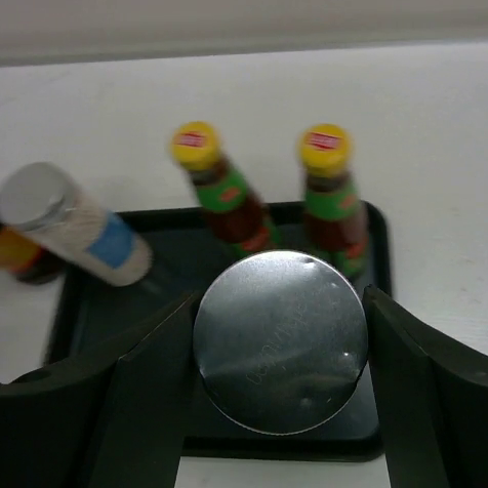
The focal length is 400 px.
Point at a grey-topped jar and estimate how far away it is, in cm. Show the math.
Location: (280, 334)
Opposite edges: (280, 251), (280, 434)
Size in pixels = 434 - 251 = 183 px
Physical size ≈ 5.6 cm
Depth = focal length · physical size / size in pixels = 400 · 5.6 / 183 = 12.2 cm
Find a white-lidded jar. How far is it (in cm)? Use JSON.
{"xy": [41, 201], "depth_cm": 30.9}
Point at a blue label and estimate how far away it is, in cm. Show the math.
Location: (114, 245)
Opposite edges: (102, 261), (125, 224)
Size in pixels = √((125 - 102)² + (261 - 224)²) = 44 px
Physical size ≈ 4.1 cm
Depth = focal length · physical size / size in pixels = 400 · 4.1 / 44 = 37.3 cm
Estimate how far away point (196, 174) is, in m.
0.270
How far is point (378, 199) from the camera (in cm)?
43.6
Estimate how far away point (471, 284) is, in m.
0.385
